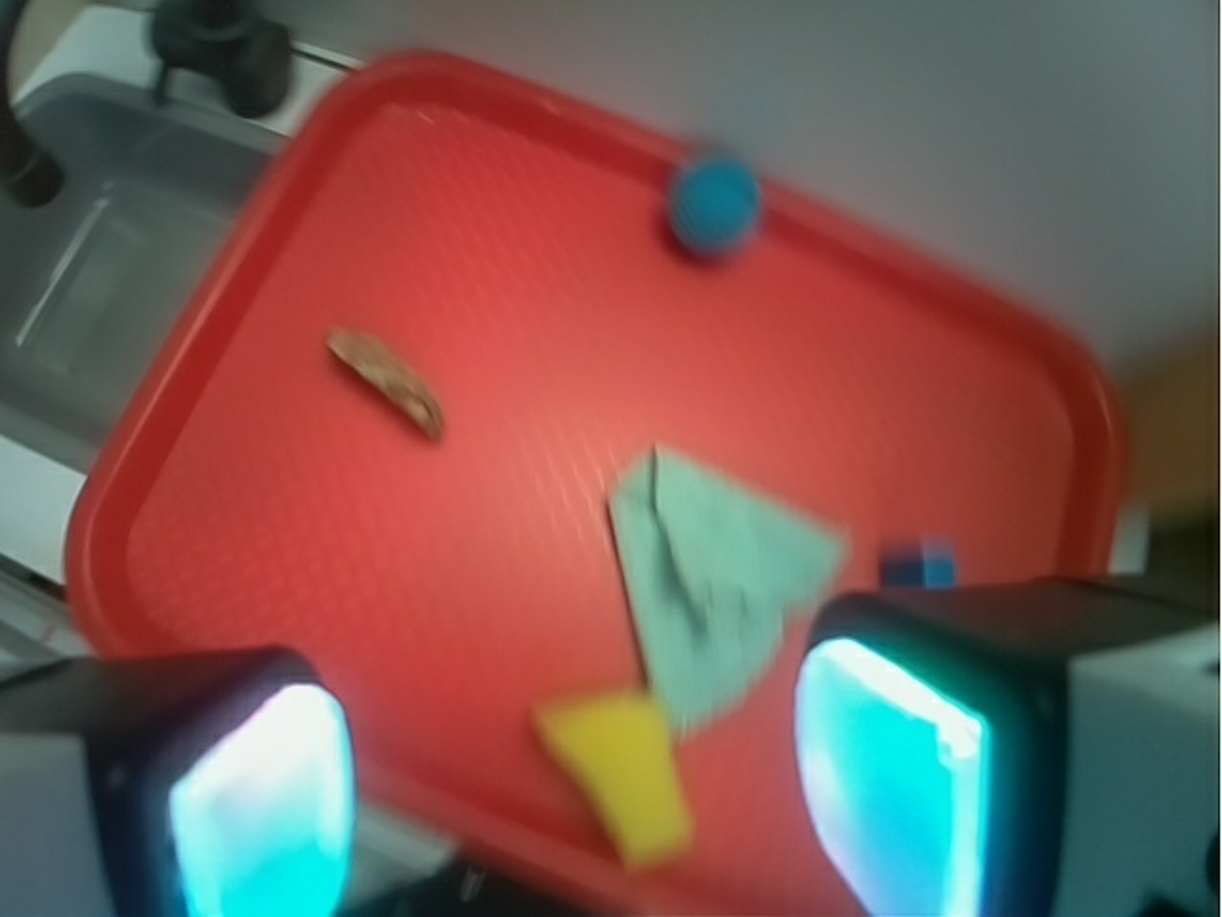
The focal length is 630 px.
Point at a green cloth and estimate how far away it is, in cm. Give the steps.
Position in the image: (718, 562)
Edge pixels: (615, 538), (777, 646)
Apparent size = √((777 - 615)² + (646 - 538)²) = 195 px
Actual size ≈ 7.8 cm
Depth = focal length · actual size / apparent size = 630 · 7.8 / 195 = 25.2 cm
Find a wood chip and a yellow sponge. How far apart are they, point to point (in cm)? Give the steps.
Wood chip: pixel (363, 352), depth ≈ 24.5 cm
Yellow sponge: pixel (608, 740), depth ≈ 21.9 cm
Gap in the image plane ≈ 16.9 cm
Depth gap = 24.5 - 21.9 = 2.6 cm
Distance = √(gap in the image plane² + depth gap²) = √(16.9² + 2.6²) = 17.1 cm
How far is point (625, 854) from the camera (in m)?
0.214
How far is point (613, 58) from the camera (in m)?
0.267
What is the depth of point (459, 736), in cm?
23.5
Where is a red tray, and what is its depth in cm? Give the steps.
Position in the image: (455, 211)
Edge pixels: (434, 823), (776, 185)
Apparent size = √((776 - 434)² + (823 - 185)²) = 724 px
Actual size ≈ 30.6 cm
Depth = focal length · actual size / apparent size = 630 · 30.6 / 724 = 26.6 cm
